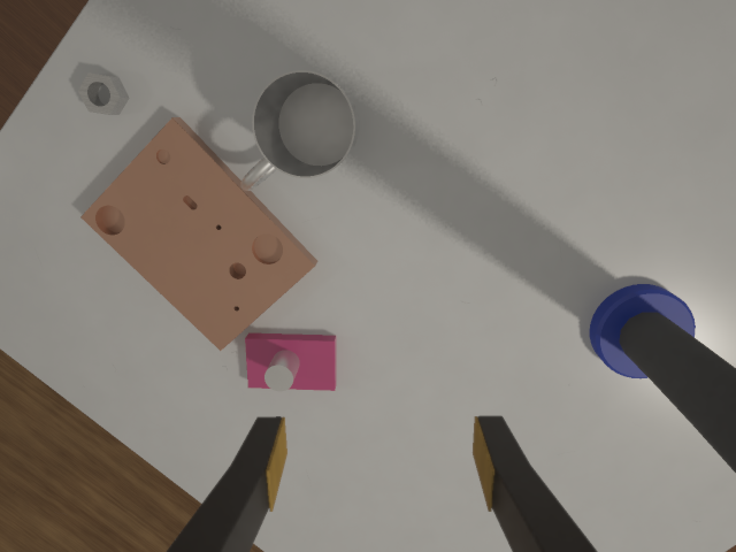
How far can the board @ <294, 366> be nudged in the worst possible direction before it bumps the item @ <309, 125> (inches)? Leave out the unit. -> 6
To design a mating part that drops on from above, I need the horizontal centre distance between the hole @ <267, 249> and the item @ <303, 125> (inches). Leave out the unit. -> 5
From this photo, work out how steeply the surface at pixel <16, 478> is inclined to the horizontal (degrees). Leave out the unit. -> 90
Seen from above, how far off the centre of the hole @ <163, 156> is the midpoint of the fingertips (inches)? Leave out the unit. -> 8
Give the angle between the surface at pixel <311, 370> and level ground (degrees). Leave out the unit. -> 0
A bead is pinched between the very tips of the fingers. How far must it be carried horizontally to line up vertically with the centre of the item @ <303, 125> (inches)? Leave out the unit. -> 4
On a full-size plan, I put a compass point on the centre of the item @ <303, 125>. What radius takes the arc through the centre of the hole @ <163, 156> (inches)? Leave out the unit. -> 5
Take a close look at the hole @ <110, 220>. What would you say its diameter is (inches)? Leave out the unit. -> 1
